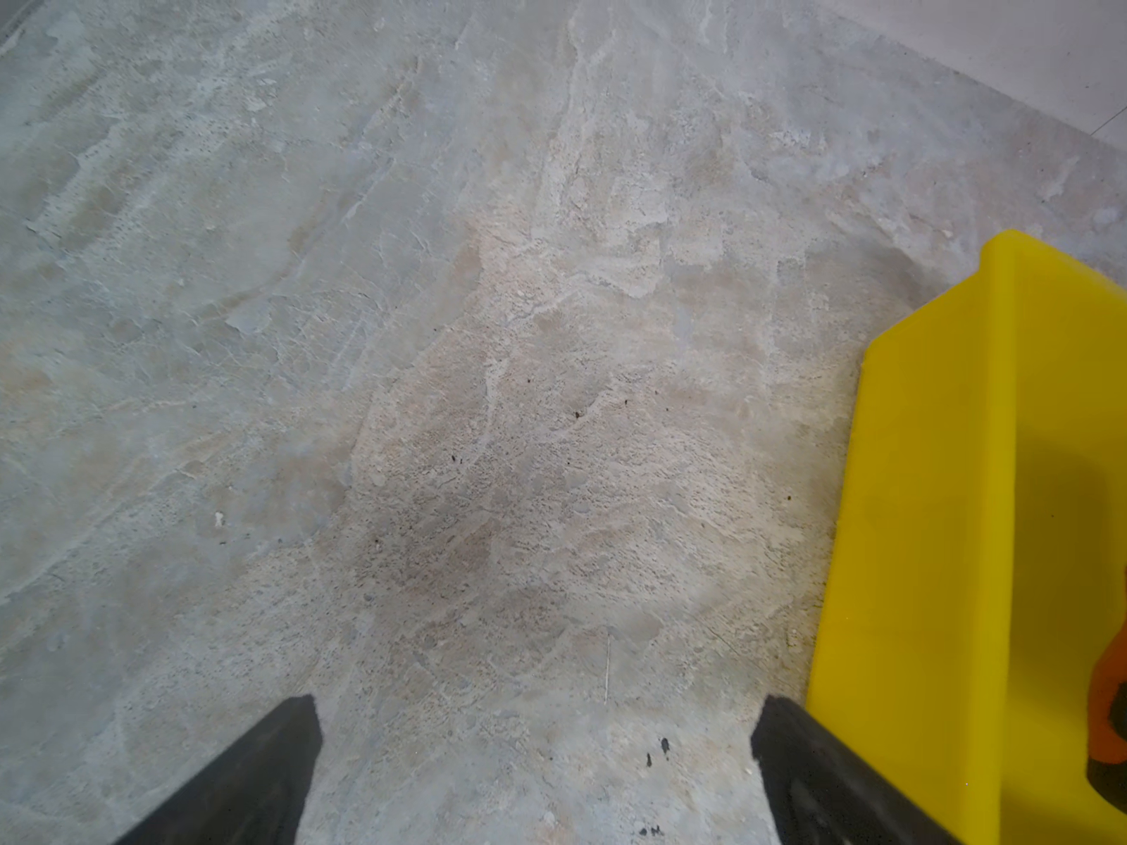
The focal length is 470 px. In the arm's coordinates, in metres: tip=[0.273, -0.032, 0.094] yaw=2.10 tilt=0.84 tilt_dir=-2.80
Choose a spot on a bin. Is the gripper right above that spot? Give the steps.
Bin: at (1042, 347)
Spot straight below the gripper: (490, 671)
Error right in the image ≈ 0.252 m
Error up in the image ≈ 0.130 m
Image right, in the arm's axes = (cos(yaw), sin(yaw)) = (cos(2.10), sin(2.10)) = (-0.505, 0.863)
Image up, in the arm's axes = (-sin(yaw), cos(yaw)) = (-0.863, -0.505)
Move = error right × image right + error up × image up = 0.252 × (-0.505, 0.863) + 0.130 × (-0.863, -0.505) = (-0.239, 0.152) m
Goal = tip + move = (0.273, -0.032) + (-0.239, 0.152) = (0.034, 0.120) m
Length of the move = √((-0.239)² + 0.152²) = 0.283 m
Lined up (within 0.02 m)? 0.283 ≥ 0.02, so no
